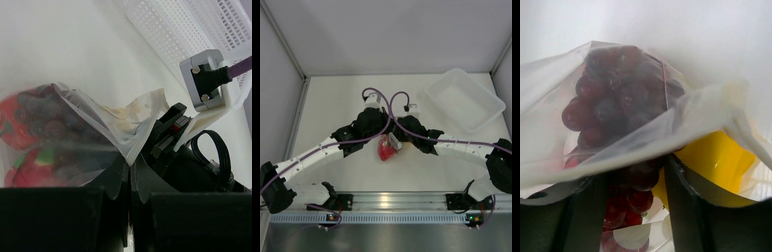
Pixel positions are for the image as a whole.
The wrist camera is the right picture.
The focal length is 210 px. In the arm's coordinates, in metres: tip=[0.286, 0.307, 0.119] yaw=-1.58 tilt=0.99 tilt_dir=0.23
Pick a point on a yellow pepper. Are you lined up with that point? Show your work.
Yellow pepper: pixel (710, 158)
Going straight down, the gripper lands at: (637, 155)
Offset right in the image ≈ 0.050 m
Offset up in the image ≈ -0.002 m
Image right, in the arm's axes = (cos(yaw), sin(yaw)) = (cos(-1.58), sin(-1.58)) = (-0.009, -1.000)
Image up, in the arm's axes = (-sin(yaw), cos(yaw)) = (1.000, -0.009)
Move = offset right × image right + offset up × image up = 0.050 × (-0.009, -1.000) + (-0.002) × (1.000, -0.009) = (-0.002, -0.050) m
New position = tip + move = (0.286, 0.307) + (-0.002, -0.050) = (0.284, 0.257) m
Distance to move = √((-0.002)² + (-0.050)²) = 0.050 m
Lined up (within 0.02 m)? 0.050 ≥ 0.02, so no
